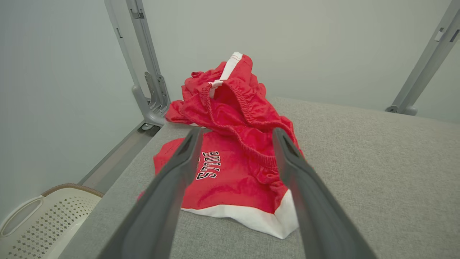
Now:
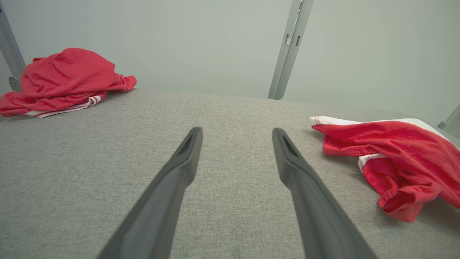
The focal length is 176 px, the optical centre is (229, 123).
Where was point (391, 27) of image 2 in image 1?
out of view
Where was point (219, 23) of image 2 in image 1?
[349, 15]
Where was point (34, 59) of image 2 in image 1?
[192, 73]
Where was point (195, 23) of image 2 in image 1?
[319, 18]
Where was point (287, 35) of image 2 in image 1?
[441, 29]
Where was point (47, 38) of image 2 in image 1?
[174, 39]
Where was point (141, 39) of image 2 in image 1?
[256, 37]
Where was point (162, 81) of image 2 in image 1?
[269, 80]
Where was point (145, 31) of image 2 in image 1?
[262, 29]
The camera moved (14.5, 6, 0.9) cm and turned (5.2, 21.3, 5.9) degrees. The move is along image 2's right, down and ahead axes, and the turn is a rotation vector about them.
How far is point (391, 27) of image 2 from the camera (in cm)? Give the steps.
In image 1: out of view, so can't triangulate
Depth ≈ 65.0 cm
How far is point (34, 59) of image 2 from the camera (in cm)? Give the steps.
In image 1: (192, 73)
Lens distortion: too large to triangulate
Depth ≈ 30.2 cm
